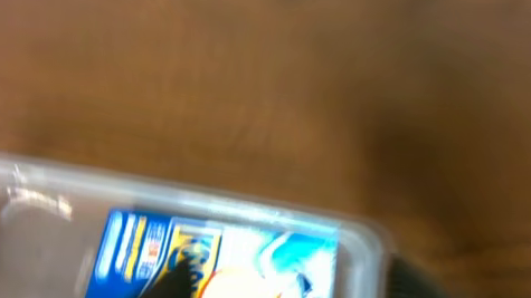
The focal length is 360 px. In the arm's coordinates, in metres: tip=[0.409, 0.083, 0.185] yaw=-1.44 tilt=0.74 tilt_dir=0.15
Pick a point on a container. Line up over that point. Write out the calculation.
Container: pixel (24, 208)
Going straight down, the gripper lands at: (296, 272)
Gap right in the image: about -0.228 m
Gap up in the image: about 0.048 m
Image right, in the arm's axes = (cos(yaw), sin(yaw)) = (cos(-1.44), sin(-1.44)) = (0.130, -0.991)
Image up, in the arm's axes = (-sin(yaw), cos(yaw)) = (0.991, 0.130)
Move = gap right * image right + gap up * image up = -0.228 * (0.130, -0.991) + 0.048 * (0.991, 0.130) = (0.018, 0.232) m
Target = tip + move = (0.409, 0.083) + (0.018, 0.232) = (0.427, 0.315) m
Length of the move = sqrt(0.018^2 + 0.232^2) = 0.233 m
Already lined up (within 0.02 m)? 0.233 >= 0.02, so no
